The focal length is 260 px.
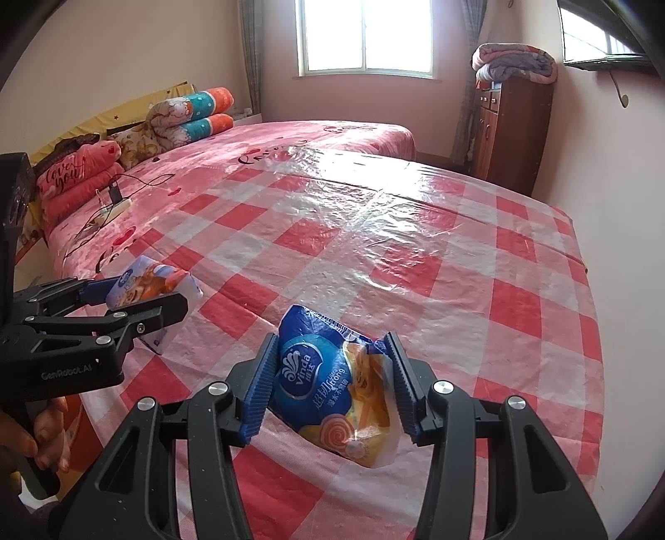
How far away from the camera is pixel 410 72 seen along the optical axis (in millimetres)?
1793

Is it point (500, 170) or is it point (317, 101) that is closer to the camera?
point (500, 170)

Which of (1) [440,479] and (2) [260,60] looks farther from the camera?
(2) [260,60]

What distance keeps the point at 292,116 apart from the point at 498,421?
10.129 ft

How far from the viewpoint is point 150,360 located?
16.8cm

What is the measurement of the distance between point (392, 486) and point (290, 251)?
0.225 m

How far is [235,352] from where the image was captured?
177 mm

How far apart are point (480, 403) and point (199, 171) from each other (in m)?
1.067

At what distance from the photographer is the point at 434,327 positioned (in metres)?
0.184

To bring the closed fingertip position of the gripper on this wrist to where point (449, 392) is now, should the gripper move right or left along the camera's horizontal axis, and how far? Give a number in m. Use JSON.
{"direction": "right", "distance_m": 0.035}

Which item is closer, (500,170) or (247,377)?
(247,377)

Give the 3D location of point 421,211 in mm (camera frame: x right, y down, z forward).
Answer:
(112, -82, 311)

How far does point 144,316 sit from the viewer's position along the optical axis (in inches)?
4.18

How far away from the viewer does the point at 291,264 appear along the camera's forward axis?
24.6 centimetres

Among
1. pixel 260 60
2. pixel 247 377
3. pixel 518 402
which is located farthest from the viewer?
pixel 260 60

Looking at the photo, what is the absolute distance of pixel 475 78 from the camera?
1457 millimetres

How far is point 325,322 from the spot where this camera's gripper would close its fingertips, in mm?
15

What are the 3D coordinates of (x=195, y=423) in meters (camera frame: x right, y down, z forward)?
(-0.039, 0.042, 0.055)

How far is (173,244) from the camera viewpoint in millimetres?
287

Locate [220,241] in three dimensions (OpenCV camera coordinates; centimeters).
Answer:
(-13.6, -3.9, 28.2)

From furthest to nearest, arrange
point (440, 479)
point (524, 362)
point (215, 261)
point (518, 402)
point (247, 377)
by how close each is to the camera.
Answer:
point (215, 261)
point (524, 362)
point (247, 377)
point (518, 402)
point (440, 479)

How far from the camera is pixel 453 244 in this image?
258 millimetres

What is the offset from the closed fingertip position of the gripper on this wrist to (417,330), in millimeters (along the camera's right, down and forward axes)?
(62, 6, 55)

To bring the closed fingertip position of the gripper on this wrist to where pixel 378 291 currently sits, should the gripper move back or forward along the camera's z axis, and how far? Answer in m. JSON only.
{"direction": "forward", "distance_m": 0.086}

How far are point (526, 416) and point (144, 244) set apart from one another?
42.1 cm

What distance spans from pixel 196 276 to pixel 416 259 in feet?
0.735

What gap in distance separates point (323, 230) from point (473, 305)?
0.578 ft
